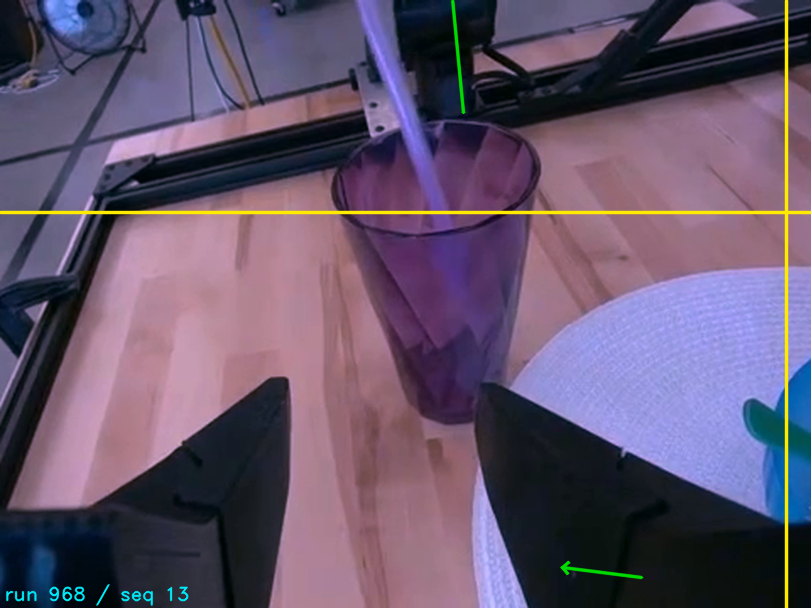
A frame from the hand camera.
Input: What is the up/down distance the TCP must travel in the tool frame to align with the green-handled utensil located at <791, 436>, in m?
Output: down 0.065
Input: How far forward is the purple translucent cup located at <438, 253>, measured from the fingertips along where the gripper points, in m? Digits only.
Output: 0.113
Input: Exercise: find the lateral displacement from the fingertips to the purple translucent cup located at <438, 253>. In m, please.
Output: right 0.028
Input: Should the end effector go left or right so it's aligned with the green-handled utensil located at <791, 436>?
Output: right
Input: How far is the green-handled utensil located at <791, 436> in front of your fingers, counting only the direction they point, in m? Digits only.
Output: 0.088
